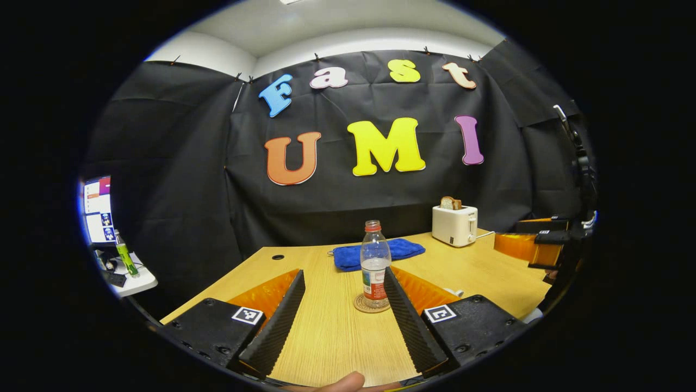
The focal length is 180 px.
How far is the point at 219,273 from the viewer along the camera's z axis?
58.1 cm

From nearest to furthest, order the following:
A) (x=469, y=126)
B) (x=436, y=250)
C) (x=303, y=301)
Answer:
(x=303, y=301) < (x=436, y=250) < (x=469, y=126)

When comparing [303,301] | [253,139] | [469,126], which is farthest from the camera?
[253,139]

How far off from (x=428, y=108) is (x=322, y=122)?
0.538m

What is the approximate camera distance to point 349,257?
54.3 cm

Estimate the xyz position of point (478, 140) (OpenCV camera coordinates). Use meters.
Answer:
(0.651, -0.323, 0.629)

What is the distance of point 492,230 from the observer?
2.190 ft

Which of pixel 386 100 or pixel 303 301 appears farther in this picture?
pixel 386 100

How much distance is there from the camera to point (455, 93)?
62.6 centimetres

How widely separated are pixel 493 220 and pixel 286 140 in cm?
117.7

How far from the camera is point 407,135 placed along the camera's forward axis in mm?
707

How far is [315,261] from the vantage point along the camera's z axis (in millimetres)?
572

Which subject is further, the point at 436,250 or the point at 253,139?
the point at 253,139

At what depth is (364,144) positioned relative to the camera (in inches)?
28.95

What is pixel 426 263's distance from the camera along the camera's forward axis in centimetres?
46.5

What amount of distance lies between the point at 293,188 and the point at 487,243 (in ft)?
2.850

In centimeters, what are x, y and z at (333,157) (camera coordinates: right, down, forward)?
(-6.2, -20.6, 75.5)

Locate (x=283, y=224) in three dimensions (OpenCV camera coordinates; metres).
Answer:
(-0.301, 0.139, 0.759)

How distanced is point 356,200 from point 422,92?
2.421 ft

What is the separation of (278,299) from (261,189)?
0.754m

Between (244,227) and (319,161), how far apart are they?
1.779 ft

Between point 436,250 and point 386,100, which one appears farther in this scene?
point 386,100

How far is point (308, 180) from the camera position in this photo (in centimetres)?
75.1
